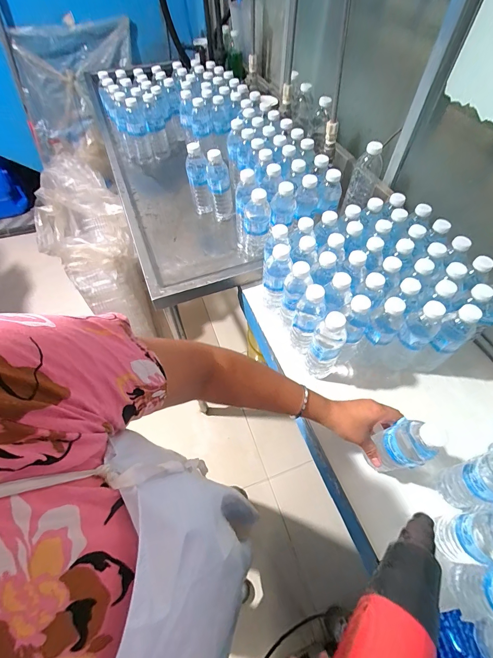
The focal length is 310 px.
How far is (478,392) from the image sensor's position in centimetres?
60.7

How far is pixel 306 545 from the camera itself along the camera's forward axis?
3.811 ft

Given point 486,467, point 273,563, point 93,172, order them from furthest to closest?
point 93,172 > point 273,563 > point 486,467

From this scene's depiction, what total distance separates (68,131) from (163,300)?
192.5cm

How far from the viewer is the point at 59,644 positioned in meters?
0.153

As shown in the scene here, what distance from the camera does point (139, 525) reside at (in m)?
0.198

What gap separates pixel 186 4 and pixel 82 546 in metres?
1.970

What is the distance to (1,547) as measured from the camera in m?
0.147

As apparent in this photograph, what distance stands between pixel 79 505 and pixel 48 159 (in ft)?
7.776

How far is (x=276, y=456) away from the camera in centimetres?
133.9

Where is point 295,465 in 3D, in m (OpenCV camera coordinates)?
(0.208, 0.578, 1.307)

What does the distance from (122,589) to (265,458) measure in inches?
48.39

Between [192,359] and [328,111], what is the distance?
2.564ft

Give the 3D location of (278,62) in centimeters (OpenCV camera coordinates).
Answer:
(12.7, -107.1, 124.2)

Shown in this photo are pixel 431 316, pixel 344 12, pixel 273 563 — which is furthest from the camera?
pixel 273 563

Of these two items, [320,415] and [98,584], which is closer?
[98,584]

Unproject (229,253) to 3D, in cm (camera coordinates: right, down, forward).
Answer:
(-4.4, -19.3, 78.6)

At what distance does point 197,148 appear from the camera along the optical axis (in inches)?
29.97

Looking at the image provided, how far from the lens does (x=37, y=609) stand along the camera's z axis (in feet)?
0.487

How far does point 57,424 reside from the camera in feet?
0.599

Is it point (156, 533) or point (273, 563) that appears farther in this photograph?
point (273, 563)

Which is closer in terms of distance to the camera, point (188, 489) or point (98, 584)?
point (98, 584)

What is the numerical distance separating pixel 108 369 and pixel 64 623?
0.142m
